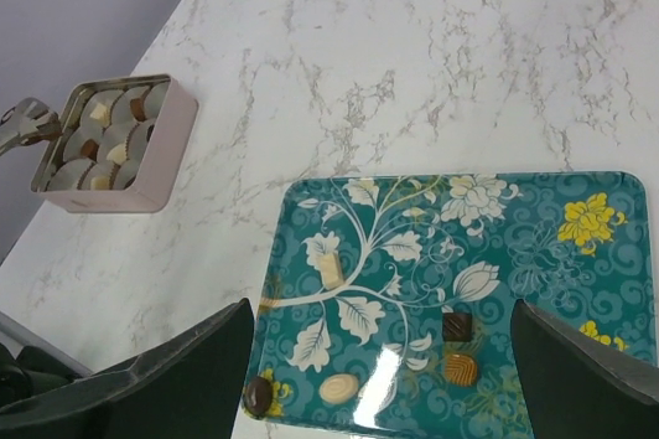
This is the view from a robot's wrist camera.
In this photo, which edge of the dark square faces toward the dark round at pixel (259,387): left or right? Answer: left
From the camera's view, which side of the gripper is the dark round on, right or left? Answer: left
